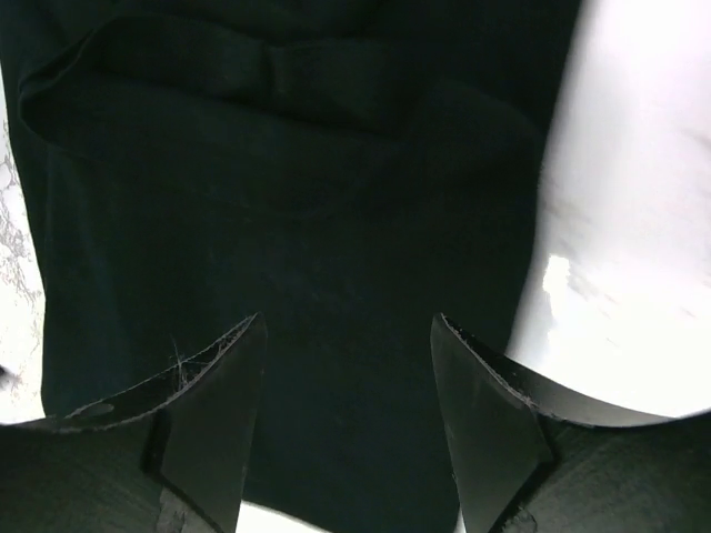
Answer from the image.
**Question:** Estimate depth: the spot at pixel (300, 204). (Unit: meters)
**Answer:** The distance from the camera to the spot at pixel (300, 204) is 0.217 meters.

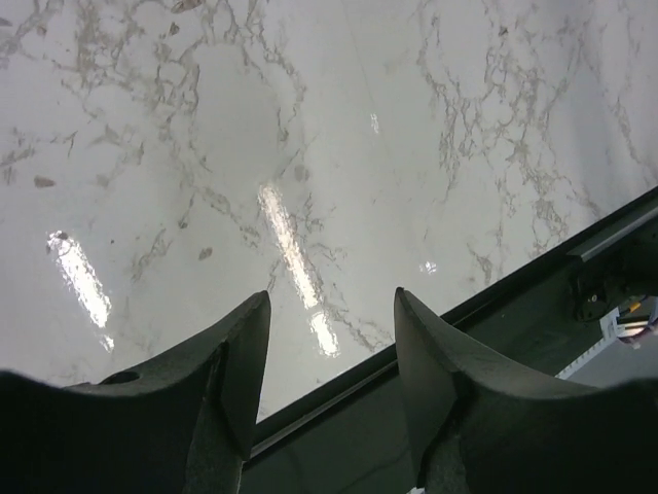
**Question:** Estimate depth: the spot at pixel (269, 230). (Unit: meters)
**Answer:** The distance from the camera to the spot at pixel (269, 230) is 0.302 meters.

